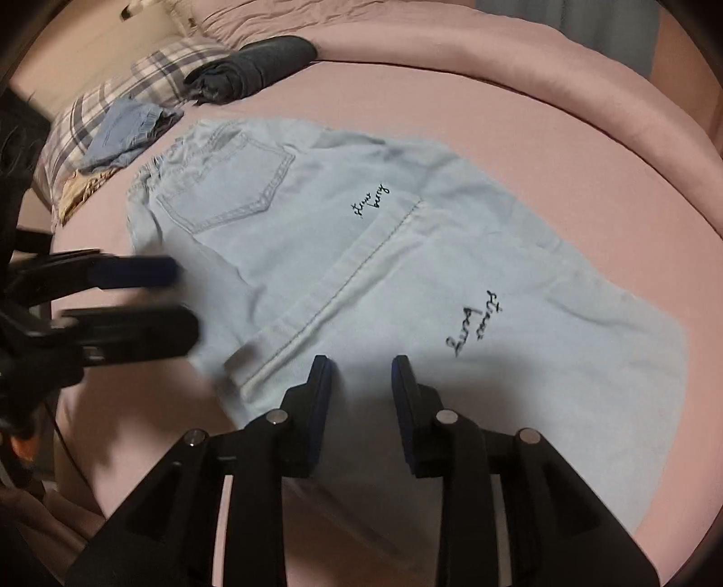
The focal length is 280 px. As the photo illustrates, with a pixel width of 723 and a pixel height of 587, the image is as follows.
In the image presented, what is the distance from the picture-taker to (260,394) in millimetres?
116

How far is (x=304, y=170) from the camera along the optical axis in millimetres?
182

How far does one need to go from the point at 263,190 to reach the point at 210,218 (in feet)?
0.145

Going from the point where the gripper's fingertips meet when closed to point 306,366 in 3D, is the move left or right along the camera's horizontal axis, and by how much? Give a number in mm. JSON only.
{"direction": "left", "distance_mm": 25}

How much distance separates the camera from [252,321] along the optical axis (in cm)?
13.5

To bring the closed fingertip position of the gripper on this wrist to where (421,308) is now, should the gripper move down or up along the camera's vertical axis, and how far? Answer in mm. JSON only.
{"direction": "up", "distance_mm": 30}

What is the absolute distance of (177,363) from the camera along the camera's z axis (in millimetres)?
141

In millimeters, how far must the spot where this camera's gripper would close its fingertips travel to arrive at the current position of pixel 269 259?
81

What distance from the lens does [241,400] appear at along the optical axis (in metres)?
0.117

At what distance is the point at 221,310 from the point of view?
0.138 meters

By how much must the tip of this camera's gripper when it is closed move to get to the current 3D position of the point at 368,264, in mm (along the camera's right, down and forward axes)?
(3, -52, 11)

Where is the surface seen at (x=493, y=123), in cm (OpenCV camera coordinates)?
(13.8, -17.7, 22.2)

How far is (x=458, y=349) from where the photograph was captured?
4.63 inches

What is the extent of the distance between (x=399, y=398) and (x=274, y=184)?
0.164 m

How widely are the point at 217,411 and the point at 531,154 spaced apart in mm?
308

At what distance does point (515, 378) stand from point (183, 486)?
5.13 inches

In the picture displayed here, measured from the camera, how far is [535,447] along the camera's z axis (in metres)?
0.060

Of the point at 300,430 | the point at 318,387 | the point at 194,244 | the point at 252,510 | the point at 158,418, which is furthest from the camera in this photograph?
the point at 194,244

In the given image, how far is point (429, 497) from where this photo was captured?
8.9 centimetres

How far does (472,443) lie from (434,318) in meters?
0.068

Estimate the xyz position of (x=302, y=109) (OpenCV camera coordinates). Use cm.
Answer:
(-7.1, -23.5, 28.8)

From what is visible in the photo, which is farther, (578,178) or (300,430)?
(578,178)

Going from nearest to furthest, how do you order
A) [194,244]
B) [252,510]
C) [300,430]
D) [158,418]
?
1. [252,510]
2. [300,430]
3. [158,418]
4. [194,244]

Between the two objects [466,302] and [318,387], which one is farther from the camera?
[466,302]

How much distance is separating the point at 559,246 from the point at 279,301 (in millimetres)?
167

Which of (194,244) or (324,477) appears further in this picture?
(194,244)

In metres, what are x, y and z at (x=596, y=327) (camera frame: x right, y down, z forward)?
(0.130, 0.017, 0.110)
